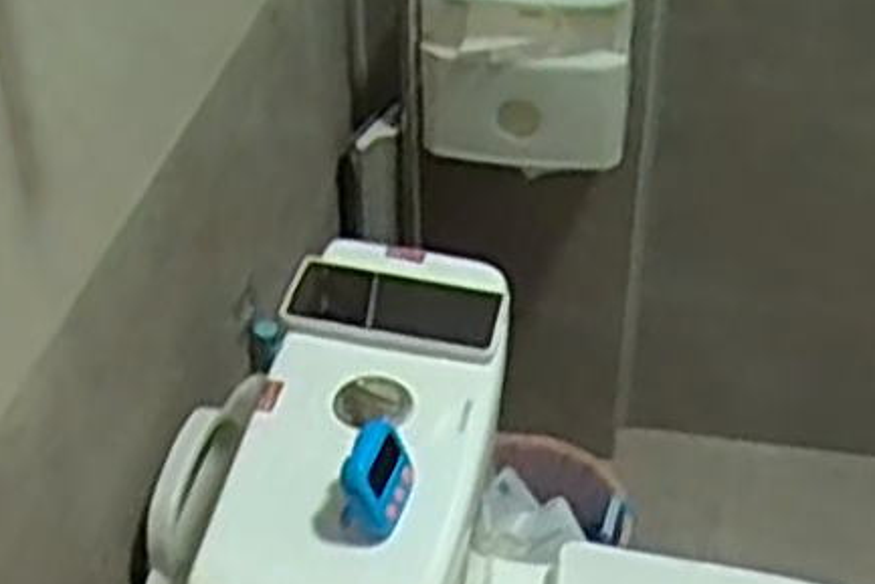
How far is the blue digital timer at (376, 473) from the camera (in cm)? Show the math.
Opposite edges: (395, 426), (348, 530)
Real span ≈ 7.2 cm
Span in the image = √((395 - 348)² + (530 - 426)²) = 114 px
Focal length ≈ 1380 px
Distance from the camera = focal length × real span / span in the image = 1380 × 7.2 / 114 = 87.2 cm
